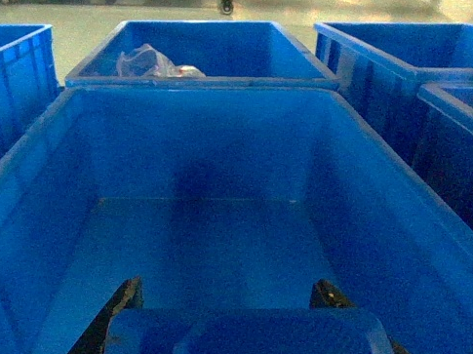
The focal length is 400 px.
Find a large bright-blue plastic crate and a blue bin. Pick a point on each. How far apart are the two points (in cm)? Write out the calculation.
Large bright-blue plastic crate: at (381, 62), depth ≈ 55.3 cm
Blue bin: at (277, 54), depth ≈ 77.8 cm
Difference across the image ≈ 14.2 cm
Depth difference = 77.8 − 55.3 = 22.5 cm
Straight-line distance = √(difference across the image² + depth difference²) = √(14.2² + 22.5²) = 26.6 cm
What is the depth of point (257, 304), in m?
0.39
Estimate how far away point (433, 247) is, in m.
0.24
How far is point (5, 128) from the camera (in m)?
0.67
